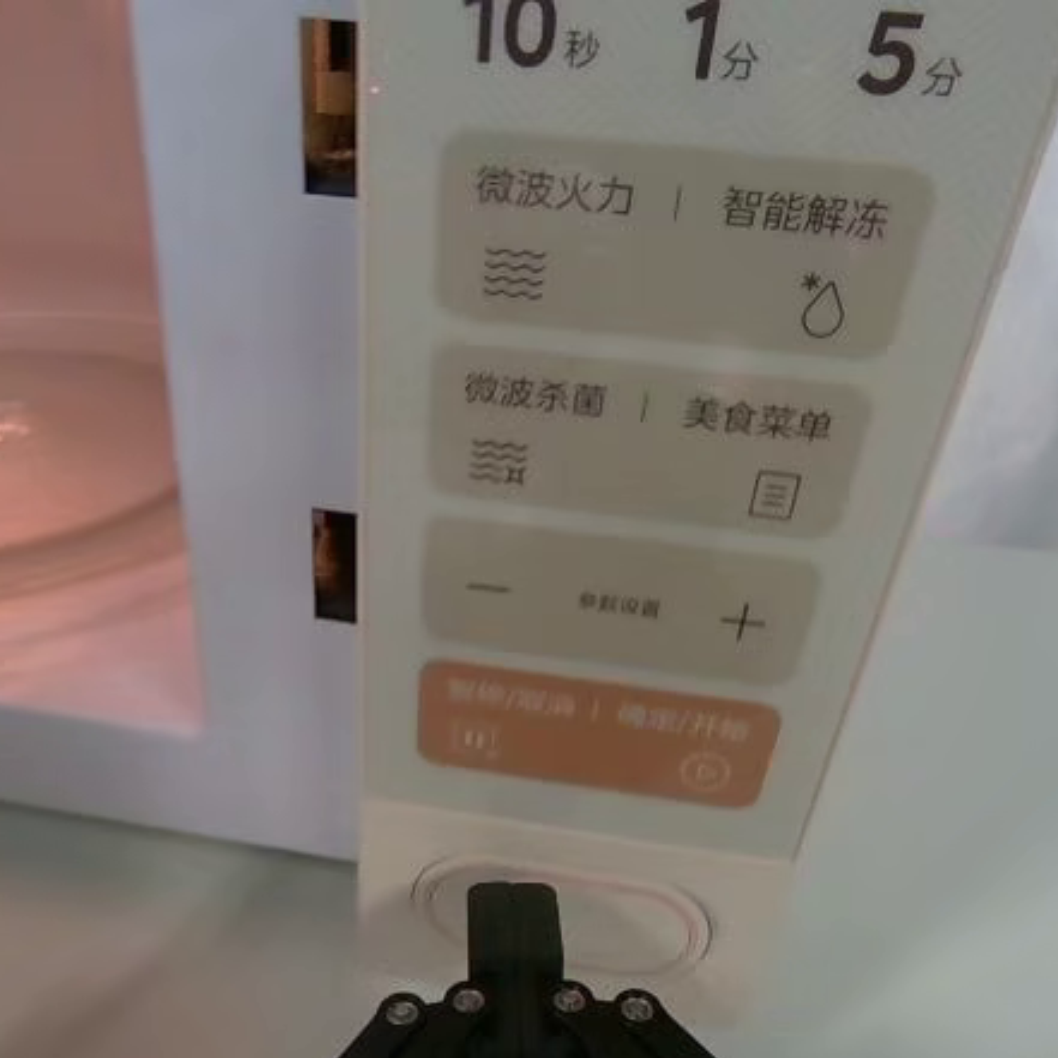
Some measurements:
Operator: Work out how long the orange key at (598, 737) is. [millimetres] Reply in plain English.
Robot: The longest measurement of the orange key at (598, 737) is around 58 mm.
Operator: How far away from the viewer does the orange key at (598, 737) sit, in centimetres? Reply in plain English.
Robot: Measured from the camera, the orange key at (598, 737) is 15.6 cm away.
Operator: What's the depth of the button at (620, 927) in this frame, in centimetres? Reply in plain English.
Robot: From the lens, the button at (620, 927) is about 18.0 cm away.
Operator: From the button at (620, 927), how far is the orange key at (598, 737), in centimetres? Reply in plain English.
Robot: Measured point to point, the button at (620, 927) and the orange key at (598, 737) are 4.7 cm apart.
